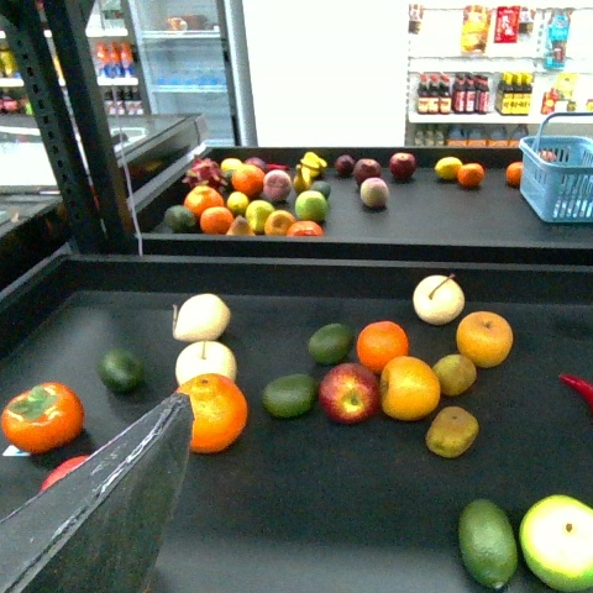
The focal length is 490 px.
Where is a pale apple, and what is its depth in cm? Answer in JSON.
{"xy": [204, 360], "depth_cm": 69.0}
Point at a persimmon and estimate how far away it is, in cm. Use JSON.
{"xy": [41, 416], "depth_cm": 59.8}
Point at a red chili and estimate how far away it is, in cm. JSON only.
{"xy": [592, 402], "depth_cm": 69.0}
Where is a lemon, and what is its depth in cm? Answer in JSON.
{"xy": [260, 210], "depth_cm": 125.7}
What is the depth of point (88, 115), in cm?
86.1
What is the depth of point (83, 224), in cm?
94.7
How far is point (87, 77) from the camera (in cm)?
83.3
